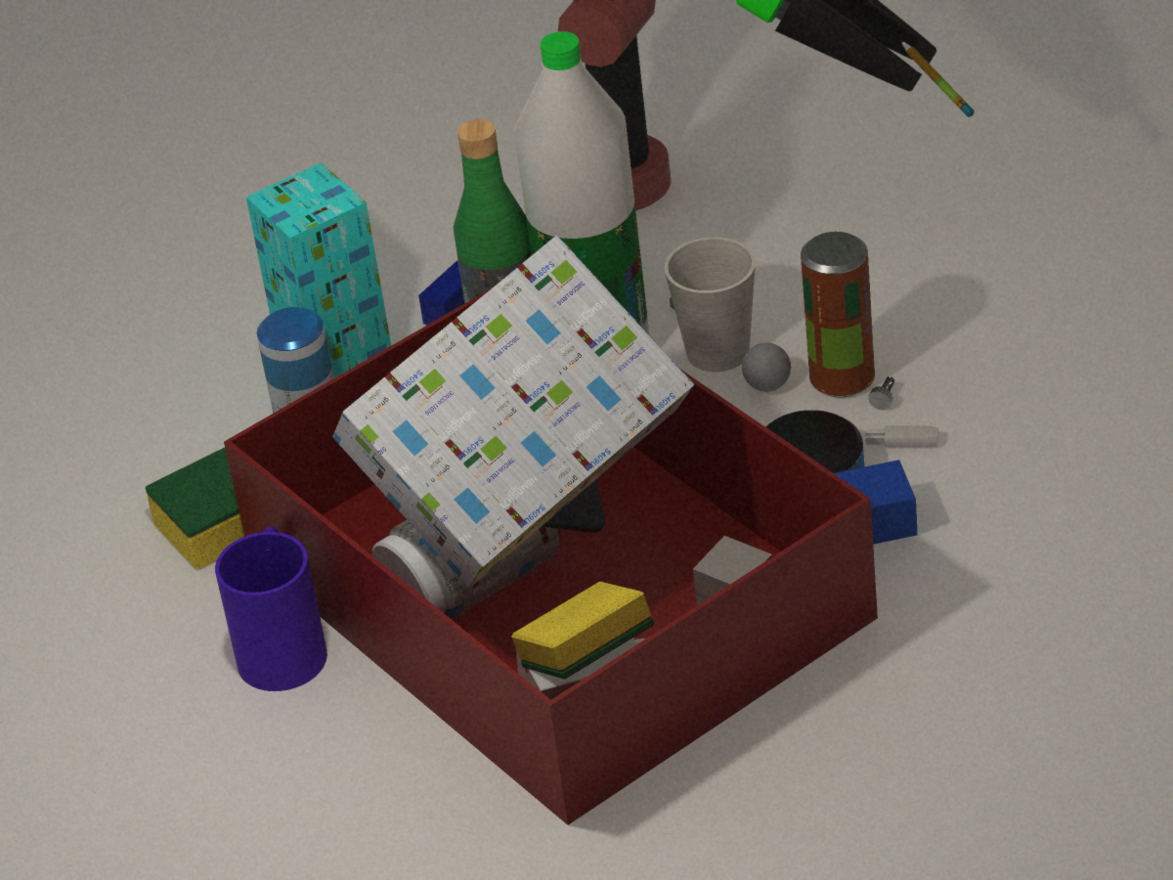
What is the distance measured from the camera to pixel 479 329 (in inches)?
97.43

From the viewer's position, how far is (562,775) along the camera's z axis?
2374 mm

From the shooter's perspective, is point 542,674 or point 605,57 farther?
point 605,57

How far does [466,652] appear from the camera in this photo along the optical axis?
240.0 cm

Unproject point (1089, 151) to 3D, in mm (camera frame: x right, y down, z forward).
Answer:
(439, -252, 2955)

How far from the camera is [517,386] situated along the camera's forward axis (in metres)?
2.47

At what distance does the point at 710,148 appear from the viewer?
3.01m

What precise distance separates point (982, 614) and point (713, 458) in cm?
24.5

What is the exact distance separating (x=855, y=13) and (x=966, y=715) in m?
0.64

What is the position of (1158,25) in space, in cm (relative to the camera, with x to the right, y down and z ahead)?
(52.3, -37.8, 309.0)

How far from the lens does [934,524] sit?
2608 mm

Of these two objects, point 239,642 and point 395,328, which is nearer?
point 239,642

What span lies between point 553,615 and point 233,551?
0.25 m

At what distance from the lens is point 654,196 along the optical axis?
295.0cm

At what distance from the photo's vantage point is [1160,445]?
2.65m

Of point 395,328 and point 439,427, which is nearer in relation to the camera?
point 439,427

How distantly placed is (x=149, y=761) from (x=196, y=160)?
2.501 ft
